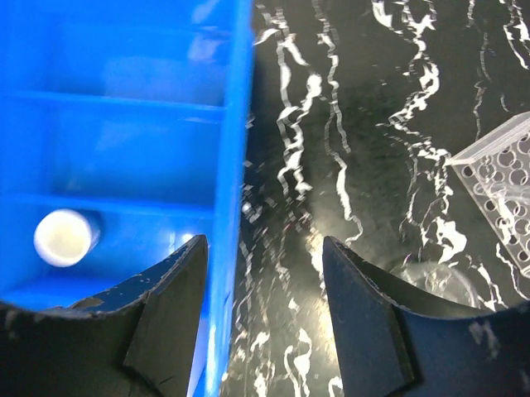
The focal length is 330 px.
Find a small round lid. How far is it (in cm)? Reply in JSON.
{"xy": [62, 236], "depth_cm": 27.8}
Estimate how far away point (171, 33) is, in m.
0.301
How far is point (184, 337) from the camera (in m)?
0.106
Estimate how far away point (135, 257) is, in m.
0.316
